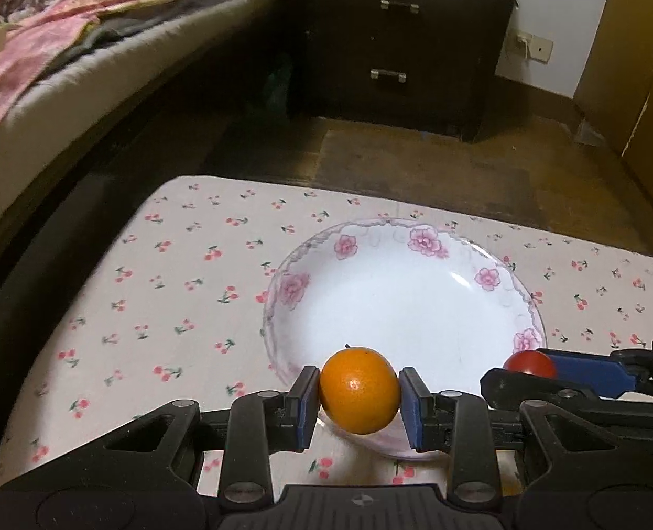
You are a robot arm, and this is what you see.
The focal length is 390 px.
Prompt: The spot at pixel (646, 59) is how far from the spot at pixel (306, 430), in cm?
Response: 127.1 cm.

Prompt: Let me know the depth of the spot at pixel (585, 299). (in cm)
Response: 29.6 cm.

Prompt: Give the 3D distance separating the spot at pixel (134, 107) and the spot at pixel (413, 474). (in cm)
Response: 43.4 cm.

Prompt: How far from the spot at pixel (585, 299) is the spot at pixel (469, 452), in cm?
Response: 30.4 cm.

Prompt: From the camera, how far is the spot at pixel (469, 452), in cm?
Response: 7.0 cm.

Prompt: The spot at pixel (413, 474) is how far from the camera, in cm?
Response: 19.9 cm.

